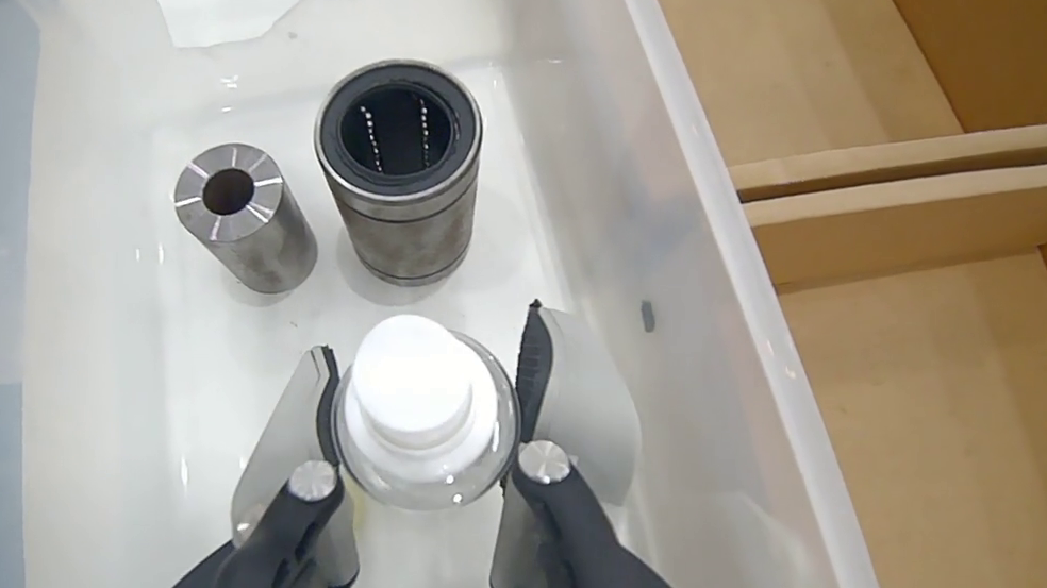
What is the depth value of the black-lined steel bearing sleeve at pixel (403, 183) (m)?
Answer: Maybe 0.15 meters.
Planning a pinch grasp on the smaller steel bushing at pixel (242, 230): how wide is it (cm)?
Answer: About 3 centimeters across.
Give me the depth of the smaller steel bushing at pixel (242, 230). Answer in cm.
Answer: About 17 centimeters from the camera.
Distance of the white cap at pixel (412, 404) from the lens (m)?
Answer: Close to 0.09 meters.
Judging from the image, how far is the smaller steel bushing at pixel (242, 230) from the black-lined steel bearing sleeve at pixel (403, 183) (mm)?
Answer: I get 60 millimeters.
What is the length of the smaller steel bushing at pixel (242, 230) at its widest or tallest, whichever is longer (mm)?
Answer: It's 59 millimeters long.
